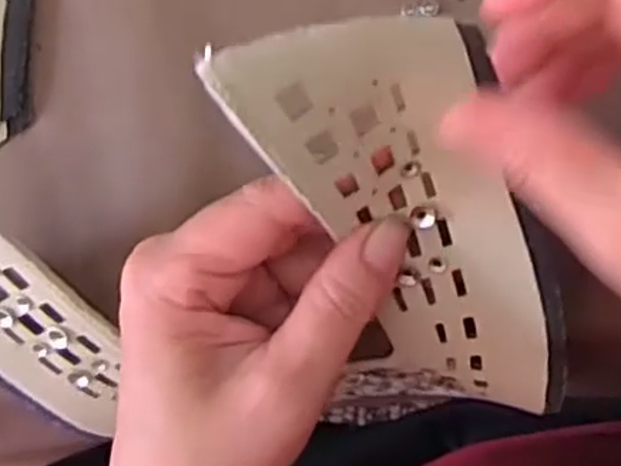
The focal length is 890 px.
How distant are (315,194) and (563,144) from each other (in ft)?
0.221

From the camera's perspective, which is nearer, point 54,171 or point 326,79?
point 326,79

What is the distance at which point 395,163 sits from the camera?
0.251 metres

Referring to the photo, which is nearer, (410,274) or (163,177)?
(410,274)

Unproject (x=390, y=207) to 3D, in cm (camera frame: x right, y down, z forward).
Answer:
(2.4, -0.8, 26.2)

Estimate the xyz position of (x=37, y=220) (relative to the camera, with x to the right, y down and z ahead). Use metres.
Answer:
(-0.097, -0.005, 0.315)

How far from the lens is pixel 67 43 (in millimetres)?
316

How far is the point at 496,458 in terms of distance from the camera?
1.414ft

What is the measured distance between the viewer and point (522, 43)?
0.245m

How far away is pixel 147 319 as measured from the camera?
0.258 meters

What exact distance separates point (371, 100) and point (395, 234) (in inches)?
1.86

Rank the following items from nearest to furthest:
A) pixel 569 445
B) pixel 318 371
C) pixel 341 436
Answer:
pixel 318 371, pixel 569 445, pixel 341 436

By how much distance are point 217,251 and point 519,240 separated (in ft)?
0.291

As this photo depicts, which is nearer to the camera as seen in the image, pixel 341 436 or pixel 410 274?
pixel 410 274

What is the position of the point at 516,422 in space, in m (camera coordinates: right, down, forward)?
(0.112, 0.103, 0.492)

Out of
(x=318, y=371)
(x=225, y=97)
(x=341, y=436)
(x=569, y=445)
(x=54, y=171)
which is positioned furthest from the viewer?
(x=341, y=436)

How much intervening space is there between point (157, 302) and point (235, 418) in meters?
0.039

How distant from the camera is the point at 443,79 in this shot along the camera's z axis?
0.234 metres

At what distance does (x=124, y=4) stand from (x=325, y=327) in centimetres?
14.2

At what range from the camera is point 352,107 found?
0.760 ft

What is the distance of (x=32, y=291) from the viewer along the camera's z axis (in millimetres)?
297

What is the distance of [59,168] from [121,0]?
6.4 cm

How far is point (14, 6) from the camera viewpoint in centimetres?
31.1
